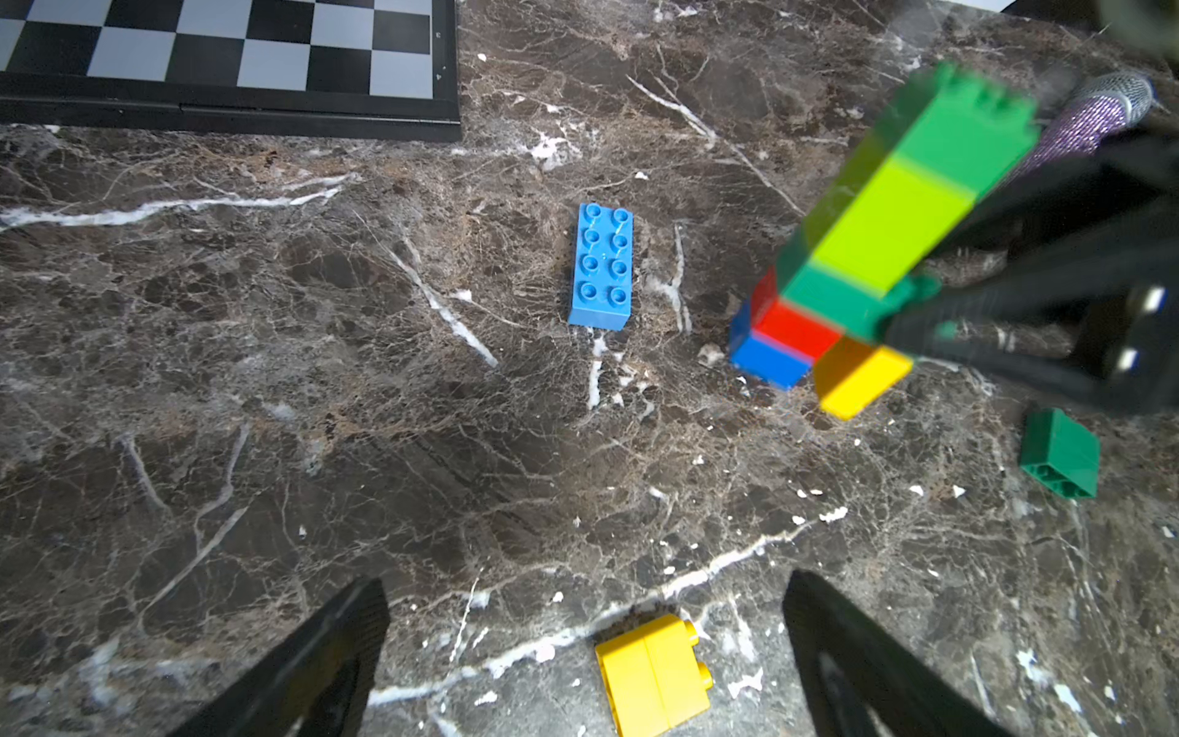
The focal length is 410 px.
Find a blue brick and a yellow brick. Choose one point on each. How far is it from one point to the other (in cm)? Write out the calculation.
Blue brick: at (603, 265), depth ~ 22.6 cm
Yellow brick: at (857, 370), depth ~ 18.6 cm
Difference in the image plane ~ 12.4 cm
Depth difference = 22.6 - 18.6 = 4.0 cm
Total distance = sqrt(difference in the image plane**2 + depth difference**2) = sqrt(12.4**2 + 4.0**2) = 13.0 cm
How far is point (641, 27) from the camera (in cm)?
32.8
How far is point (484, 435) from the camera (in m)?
0.205
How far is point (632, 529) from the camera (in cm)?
20.3
